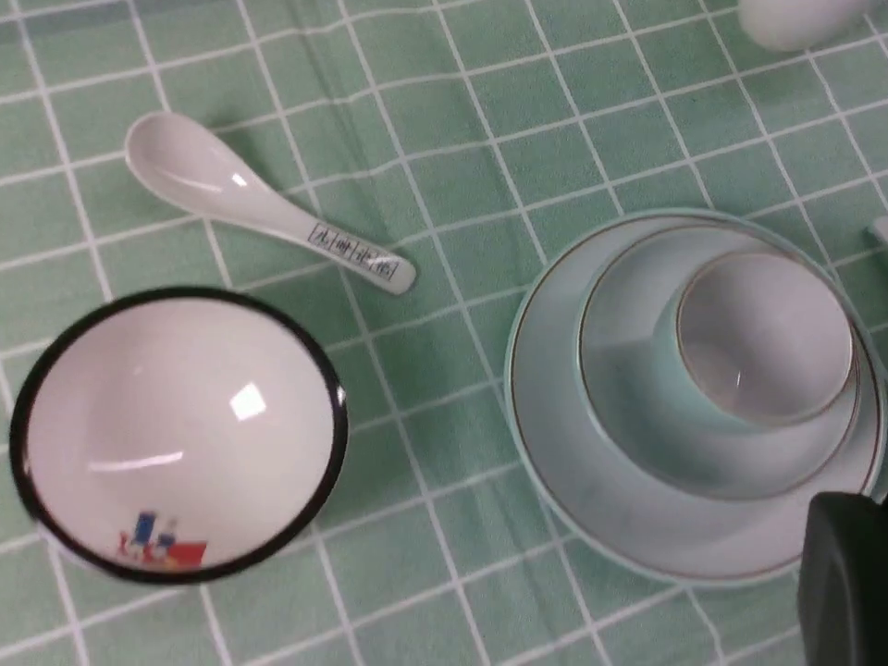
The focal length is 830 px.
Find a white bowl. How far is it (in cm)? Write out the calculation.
Position in the image: (178, 436)
Opposite edges: (70, 327), (289, 540)
Span in pixels = √((289 - 70)² + (540 - 327)²) = 305 px
Physical span ≈ 11.0 cm
Distance = focal length · physical span / span in pixels = 830 · 11.0 / 305 = 29.9 cm
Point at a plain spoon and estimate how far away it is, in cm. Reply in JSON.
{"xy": [182, 163], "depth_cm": 36.3}
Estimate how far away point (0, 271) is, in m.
0.352
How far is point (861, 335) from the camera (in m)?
0.419
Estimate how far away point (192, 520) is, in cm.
31.6
